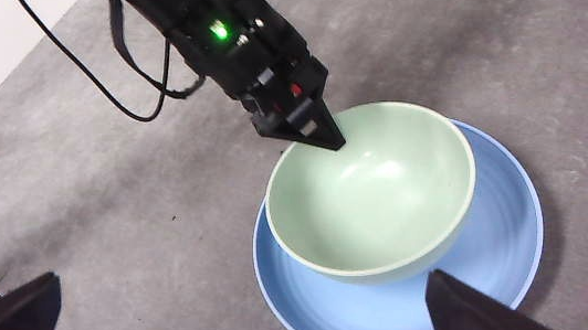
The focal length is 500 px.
The bowl at x=373, y=191 sits on which side of the fingers, left or right? Answer: right
Moving forward 5 inches along where it's aimed, does the hand stay short of the bowl at x=373, y=191? Answer: Yes
